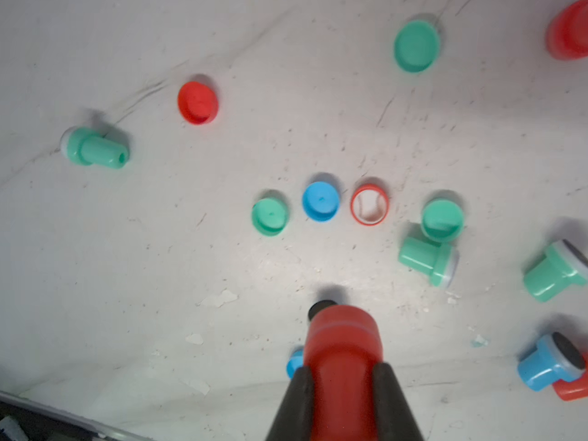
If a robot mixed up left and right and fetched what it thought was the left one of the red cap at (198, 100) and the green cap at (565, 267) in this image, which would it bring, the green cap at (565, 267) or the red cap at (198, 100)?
the green cap
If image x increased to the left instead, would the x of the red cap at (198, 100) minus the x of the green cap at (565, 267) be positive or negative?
positive
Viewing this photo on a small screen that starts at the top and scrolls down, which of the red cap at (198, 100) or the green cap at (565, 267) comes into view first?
the red cap
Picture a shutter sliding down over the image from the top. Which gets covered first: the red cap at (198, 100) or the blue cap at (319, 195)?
the red cap
